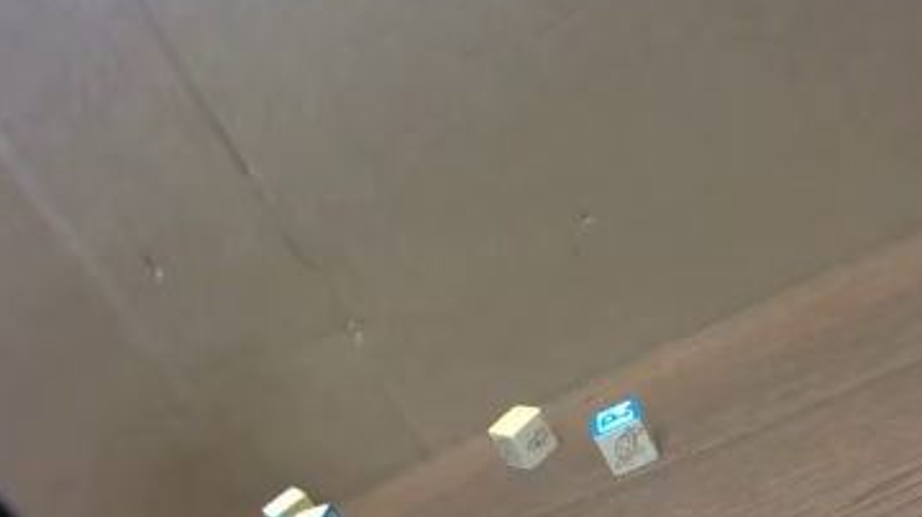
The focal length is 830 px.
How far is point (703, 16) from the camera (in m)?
0.543
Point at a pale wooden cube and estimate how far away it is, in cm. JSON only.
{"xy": [623, 438], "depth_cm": 49.3}
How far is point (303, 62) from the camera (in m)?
0.545
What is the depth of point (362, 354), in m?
0.632
